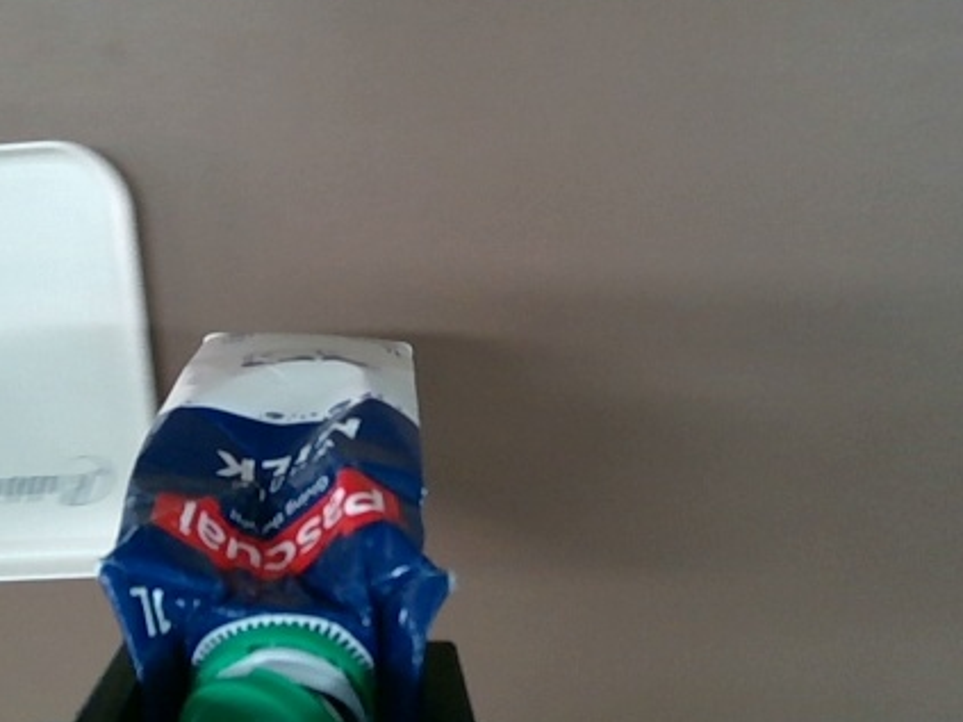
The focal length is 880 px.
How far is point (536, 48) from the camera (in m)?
0.397
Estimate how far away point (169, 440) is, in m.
0.189
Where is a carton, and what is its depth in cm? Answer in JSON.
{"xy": [276, 524], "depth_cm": 16.8}
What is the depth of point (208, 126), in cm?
40.8
